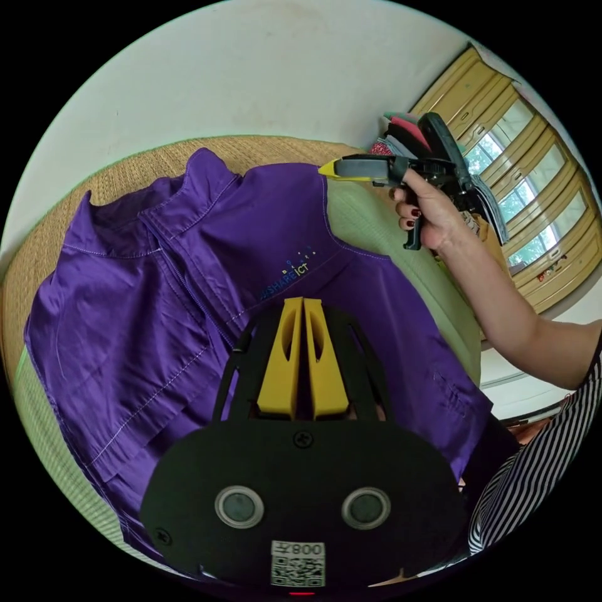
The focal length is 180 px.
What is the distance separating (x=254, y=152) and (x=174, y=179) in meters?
0.298

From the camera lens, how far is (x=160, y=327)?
0.517 feet

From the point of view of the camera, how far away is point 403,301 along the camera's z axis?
1.003 ft

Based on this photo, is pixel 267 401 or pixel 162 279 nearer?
pixel 267 401

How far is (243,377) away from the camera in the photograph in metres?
0.072

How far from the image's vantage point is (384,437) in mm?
45

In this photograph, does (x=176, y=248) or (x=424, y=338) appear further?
(x=424, y=338)

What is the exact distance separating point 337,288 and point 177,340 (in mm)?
229

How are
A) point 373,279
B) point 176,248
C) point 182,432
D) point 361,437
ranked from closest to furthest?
point 361,437 < point 182,432 < point 176,248 < point 373,279

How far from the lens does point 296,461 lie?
4.1 centimetres

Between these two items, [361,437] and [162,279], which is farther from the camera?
[162,279]

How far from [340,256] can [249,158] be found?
387mm

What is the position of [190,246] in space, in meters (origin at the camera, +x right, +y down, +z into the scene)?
(-0.144, -0.077, 0.192)

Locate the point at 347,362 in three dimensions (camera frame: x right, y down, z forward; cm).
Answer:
(2.1, 2.6, 8.0)

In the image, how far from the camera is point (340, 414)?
6.2cm

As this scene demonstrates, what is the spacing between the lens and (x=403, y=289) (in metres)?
0.317

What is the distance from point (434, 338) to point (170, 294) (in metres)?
0.471

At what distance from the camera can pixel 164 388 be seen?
138mm

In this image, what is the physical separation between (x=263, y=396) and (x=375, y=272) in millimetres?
305

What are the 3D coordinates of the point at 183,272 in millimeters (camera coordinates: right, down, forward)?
(-141, -41, 178)

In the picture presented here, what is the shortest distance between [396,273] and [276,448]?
1.181ft

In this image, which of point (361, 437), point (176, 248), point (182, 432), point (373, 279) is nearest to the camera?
point (361, 437)

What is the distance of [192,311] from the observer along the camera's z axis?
17.6 centimetres
